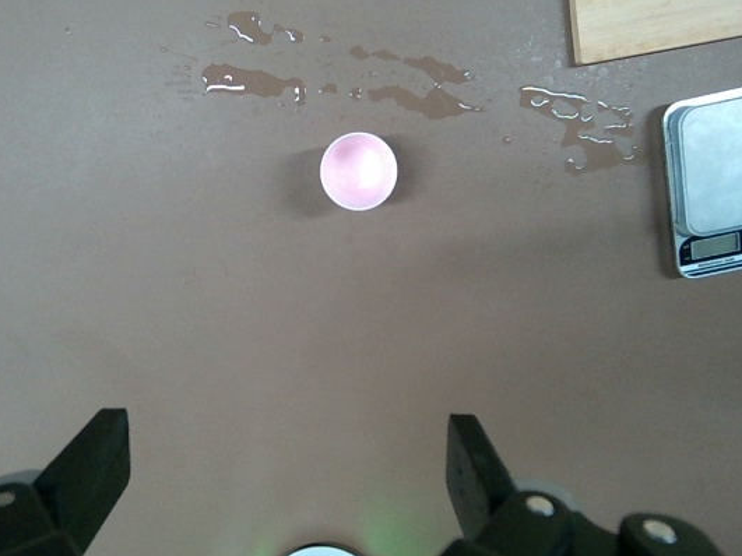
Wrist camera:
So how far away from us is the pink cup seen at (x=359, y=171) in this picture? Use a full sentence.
Measured from the camera, the pink cup seen at (x=359, y=171) is 57.3cm away.
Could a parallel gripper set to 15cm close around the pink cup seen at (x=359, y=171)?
Yes.
